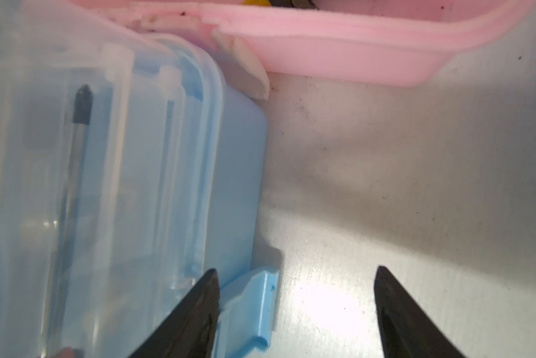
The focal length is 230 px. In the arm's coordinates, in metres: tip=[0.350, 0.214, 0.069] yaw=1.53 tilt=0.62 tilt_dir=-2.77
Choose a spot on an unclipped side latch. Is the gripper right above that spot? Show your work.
Unclipped side latch: at (252, 306)
Spot straight below the gripper: (313, 245)
Error right in the image ≈ -0.035 m
Error up in the image ≈ -0.032 m
Image right, in the arm's axes = (cos(yaw), sin(yaw)) = (cos(1.53), sin(1.53)) = (0.041, 0.999)
Image up, in the arm's axes = (-sin(yaw), cos(yaw)) = (-0.999, 0.041)
Move = error right × image right + error up × image up = -0.035 × (0.041, 0.999) + (-0.032) × (-0.999, 0.041) = (0.031, -0.036) m
Goal = tip + move = (0.350, 0.214) + (0.031, -0.036) = (0.381, 0.178) m
Distance to move = √(0.031² + (-0.036)²) = 0.048 m
Lined up (within 0.02 m)? 0.048 ≥ 0.02, so no
